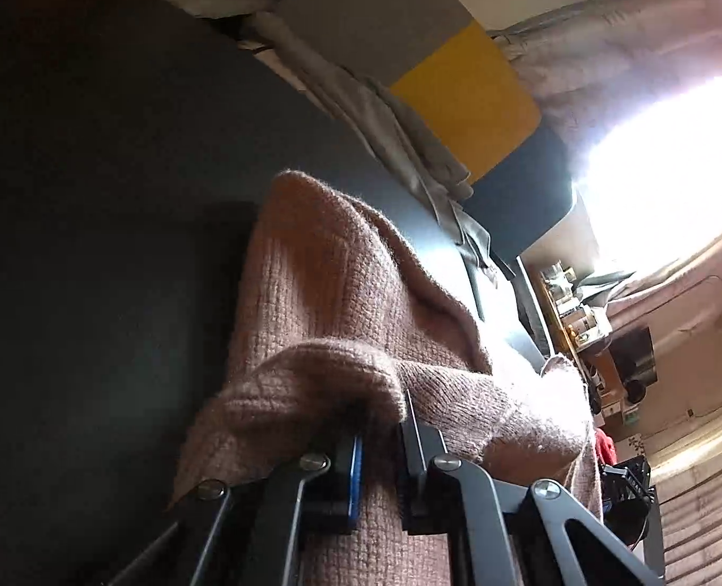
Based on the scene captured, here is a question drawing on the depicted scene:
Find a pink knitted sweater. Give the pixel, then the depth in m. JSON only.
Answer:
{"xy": [328, 287], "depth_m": 0.142}

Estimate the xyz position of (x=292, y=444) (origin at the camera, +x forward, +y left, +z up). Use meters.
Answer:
(0.097, 0.023, -0.049)

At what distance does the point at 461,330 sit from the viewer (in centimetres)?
18.3

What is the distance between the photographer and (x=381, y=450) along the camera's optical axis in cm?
10.1

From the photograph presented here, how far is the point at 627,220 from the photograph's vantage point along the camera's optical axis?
4.118 ft

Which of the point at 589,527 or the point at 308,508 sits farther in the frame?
the point at 308,508

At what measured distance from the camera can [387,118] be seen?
646 millimetres

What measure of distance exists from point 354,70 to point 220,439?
0.791 meters

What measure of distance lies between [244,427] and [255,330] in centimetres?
4.1

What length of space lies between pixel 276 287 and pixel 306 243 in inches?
1.04

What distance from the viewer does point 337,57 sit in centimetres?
60.7

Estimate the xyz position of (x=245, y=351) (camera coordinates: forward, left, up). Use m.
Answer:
(0.116, 0.044, -0.021)

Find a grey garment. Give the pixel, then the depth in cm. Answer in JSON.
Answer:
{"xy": [382, 121], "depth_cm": 63.0}

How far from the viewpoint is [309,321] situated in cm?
13.5

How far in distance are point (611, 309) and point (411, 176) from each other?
1.643 m

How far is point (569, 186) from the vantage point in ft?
3.214

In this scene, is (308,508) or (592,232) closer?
(308,508)

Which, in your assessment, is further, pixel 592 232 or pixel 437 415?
pixel 592 232

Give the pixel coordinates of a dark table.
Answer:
(90, 180)

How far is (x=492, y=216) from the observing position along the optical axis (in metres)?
1.045
